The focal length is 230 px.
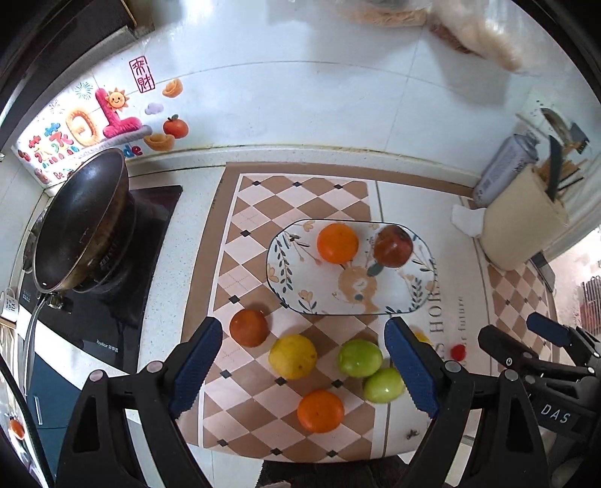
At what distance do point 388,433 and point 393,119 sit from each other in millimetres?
549

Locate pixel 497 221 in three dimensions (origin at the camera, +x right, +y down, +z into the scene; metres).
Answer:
(0.398, -0.068, 0.341)

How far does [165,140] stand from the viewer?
1.349ft

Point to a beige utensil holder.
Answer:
(526, 221)

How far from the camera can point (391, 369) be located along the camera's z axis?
0.901ft

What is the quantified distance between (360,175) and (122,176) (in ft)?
1.520

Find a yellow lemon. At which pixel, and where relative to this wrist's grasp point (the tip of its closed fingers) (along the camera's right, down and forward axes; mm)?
(292, 357), offset (-12, 93, 136)

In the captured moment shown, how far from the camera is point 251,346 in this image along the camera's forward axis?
295mm

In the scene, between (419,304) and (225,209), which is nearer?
(419,304)

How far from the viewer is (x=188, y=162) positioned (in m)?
0.463

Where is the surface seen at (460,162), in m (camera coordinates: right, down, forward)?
(0.378, -0.219, 0.421)

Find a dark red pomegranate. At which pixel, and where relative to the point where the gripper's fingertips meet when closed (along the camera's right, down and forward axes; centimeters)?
(393, 246), offset (13.6, -4.7, 19.3)

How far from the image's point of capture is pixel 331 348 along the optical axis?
32.4 centimetres

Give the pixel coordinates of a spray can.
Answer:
(503, 168)

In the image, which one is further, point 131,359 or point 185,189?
point 185,189

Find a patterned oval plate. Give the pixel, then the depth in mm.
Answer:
(412,297), 339 mm

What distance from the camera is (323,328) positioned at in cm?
33.6

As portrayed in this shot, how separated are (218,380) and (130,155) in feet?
1.853

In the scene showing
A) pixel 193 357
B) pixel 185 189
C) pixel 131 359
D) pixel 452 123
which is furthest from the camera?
pixel 185 189

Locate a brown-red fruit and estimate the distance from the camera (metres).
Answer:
(249, 326), 0.289 metres

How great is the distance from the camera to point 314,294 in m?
0.350

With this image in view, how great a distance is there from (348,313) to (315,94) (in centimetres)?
36.6

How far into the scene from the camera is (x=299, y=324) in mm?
339
